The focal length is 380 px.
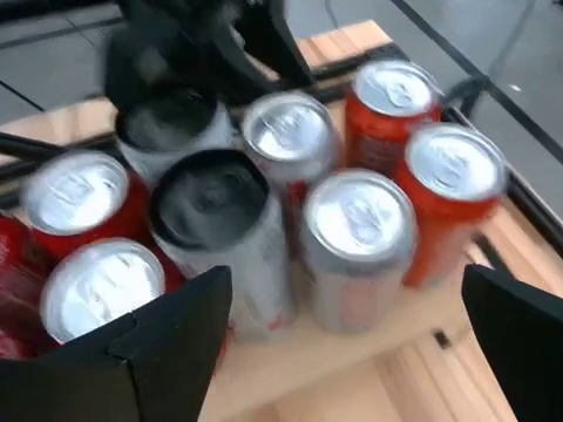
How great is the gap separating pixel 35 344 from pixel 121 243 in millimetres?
99

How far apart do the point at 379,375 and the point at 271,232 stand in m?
0.30

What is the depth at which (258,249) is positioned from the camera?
0.17 metres

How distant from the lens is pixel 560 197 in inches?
56.26

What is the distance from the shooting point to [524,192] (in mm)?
485

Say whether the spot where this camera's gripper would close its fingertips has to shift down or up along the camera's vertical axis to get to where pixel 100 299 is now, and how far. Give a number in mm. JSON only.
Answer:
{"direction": "down", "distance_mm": 24}

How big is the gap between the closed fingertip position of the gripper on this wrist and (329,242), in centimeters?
8.8

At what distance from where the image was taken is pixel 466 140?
0.23 meters

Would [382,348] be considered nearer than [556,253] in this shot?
Yes

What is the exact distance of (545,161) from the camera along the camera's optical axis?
1535 millimetres

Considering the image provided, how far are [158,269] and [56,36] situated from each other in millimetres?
2631

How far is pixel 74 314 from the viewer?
7.43 inches

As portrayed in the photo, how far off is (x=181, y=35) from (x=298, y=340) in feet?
0.74

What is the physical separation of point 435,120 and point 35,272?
265 mm

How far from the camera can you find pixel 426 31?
83.21 inches

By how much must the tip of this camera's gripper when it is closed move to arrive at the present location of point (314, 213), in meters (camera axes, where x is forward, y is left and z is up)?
(0.098, 0.002, 0.018)

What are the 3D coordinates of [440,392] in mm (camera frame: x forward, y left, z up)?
(382, -167, -190)

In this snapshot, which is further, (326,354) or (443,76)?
(443,76)

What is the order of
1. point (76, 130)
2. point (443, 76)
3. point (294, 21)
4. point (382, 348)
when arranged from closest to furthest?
point (382, 348)
point (76, 130)
point (443, 76)
point (294, 21)

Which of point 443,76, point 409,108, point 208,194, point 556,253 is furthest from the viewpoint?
point 443,76

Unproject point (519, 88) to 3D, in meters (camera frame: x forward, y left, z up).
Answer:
(1.802, -1.193, 0.617)

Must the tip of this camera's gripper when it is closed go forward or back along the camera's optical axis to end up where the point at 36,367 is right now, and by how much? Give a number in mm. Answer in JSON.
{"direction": "back", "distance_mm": 63}

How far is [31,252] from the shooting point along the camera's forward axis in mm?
229

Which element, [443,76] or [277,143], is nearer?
[277,143]

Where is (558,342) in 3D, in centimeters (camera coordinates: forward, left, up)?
(6.6, -5.2, -2.5)

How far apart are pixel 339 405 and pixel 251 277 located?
0.892 feet

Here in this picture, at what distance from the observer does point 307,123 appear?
0.25 metres
